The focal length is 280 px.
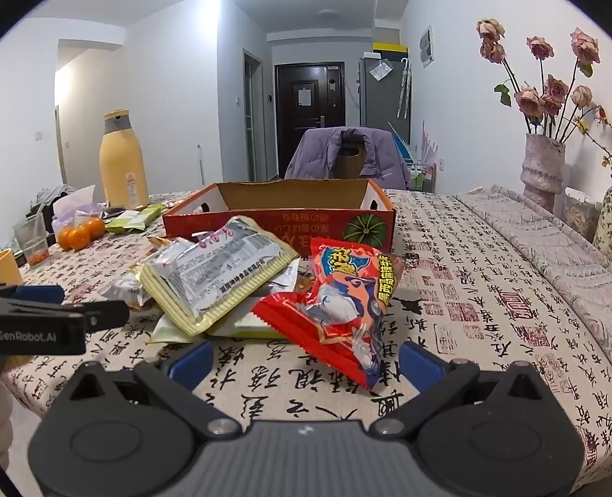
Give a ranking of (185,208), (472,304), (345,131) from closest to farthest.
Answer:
(472,304) < (185,208) < (345,131)

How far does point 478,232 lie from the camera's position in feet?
1.591

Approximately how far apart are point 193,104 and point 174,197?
92.85 inches

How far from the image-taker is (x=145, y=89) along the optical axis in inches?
90.76

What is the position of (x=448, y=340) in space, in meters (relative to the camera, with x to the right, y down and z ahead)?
(0.131, 0.060, 0.238)

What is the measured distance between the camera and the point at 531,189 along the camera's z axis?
0.571 meters

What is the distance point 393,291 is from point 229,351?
149 mm

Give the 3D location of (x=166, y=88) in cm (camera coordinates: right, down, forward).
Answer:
(-152.4, -204.2, 231.3)

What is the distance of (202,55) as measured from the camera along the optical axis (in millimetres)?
2137

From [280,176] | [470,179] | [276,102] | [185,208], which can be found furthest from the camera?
[280,176]

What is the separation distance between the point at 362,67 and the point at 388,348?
3.278 metres

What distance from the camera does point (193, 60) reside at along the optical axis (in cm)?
216.5

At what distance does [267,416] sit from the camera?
179 millimetres

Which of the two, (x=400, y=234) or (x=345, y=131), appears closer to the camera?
(x=400, y=234)

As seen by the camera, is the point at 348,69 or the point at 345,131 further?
the point at 348,69

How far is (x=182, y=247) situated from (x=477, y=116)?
151.8cm

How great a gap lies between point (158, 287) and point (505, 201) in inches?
33.19

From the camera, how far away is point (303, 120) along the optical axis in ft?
14.287

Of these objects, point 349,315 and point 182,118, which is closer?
point 349,315

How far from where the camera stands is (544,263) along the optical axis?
1.077ft

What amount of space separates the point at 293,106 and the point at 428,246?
4792mm

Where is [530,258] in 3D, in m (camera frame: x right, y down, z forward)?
(0.371, -0.029, 0.364)

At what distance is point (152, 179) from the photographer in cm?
285.0
